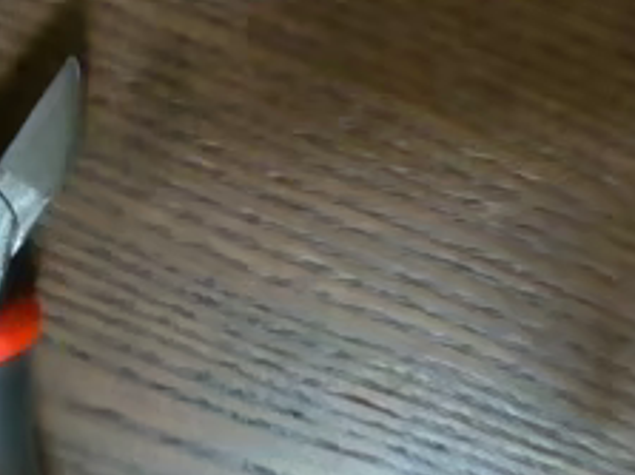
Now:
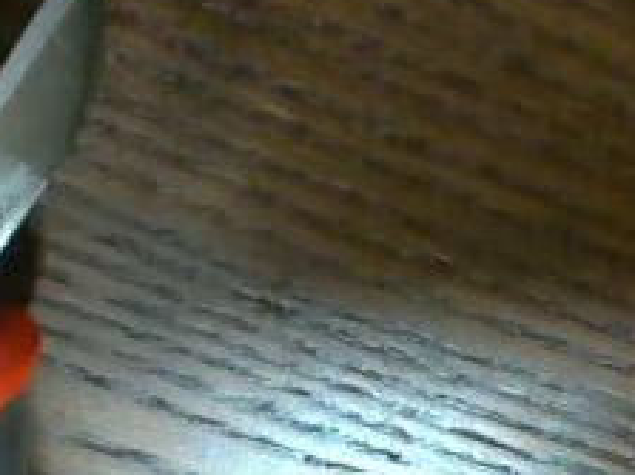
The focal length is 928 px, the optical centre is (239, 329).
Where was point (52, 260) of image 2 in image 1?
[51, 264]
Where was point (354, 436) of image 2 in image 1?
[268, 399]
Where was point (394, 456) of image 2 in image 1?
[298, 415]
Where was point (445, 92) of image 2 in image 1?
[312, 148]
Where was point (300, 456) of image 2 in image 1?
[228, 414]
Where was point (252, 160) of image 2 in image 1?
[186, 195]
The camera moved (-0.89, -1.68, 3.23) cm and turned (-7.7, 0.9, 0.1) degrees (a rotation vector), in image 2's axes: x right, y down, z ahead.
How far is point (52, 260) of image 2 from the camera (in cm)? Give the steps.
In image 1: (51, 264)
Lens distortion: small
With the camera's turn undone = (51, 264) rotated by (7.7, -0.9, -0.1) degrees = (32, 137)
Disparity in y = 137 - 260 = -123 px
Pixels from centre = 137 - 329 = -192 px
Depth = (focal length * move down - pixels from centre * move ahead) / disparity = (928 * (-1.68) - (-192) * 3.23) / (-123) = (-1559.04 - (-620.16)) / (-123) = -938.88 / (-123) = 7.6 cm
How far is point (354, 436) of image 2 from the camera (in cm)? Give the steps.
In image 1: (268, 399)
Lens distortion: small
With the camera's turn undone = (268, 399) rotated by (7.7, -0.9, -0.1) degrees = (253, 274)
Disparity in y = 274 - 436 = -162 px
Pixels from centre = 274 - 329 = -55 px
Depth = (focal length * move down - pixels from centre * move ahead) / disparity = (928 * (-1.68) - (-55) * 3.23) / (-162) = (-1559.04 - (-177.65)) / (-162) = -1381.39 / (-162) = 8.5 cm
